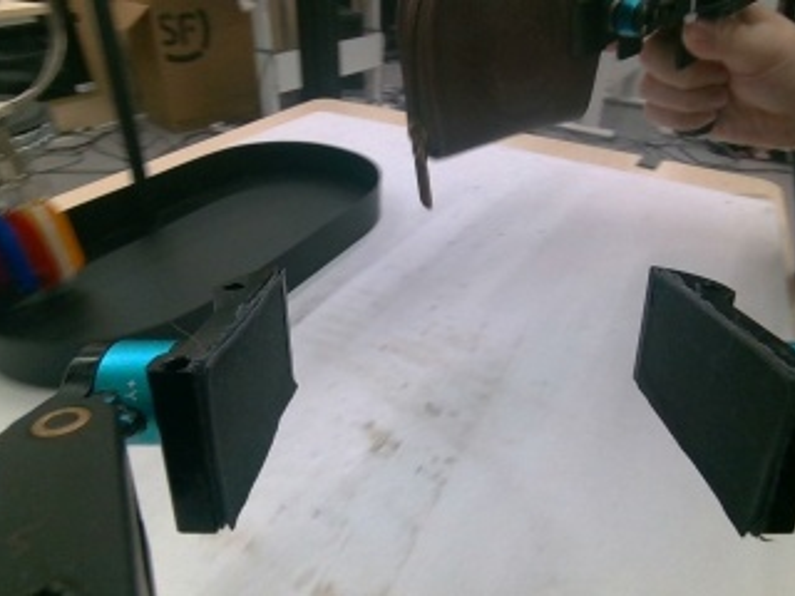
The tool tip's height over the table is 12 centimetres.
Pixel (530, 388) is 0 centimetres above the table.
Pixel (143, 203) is 2 centimetres above the table.
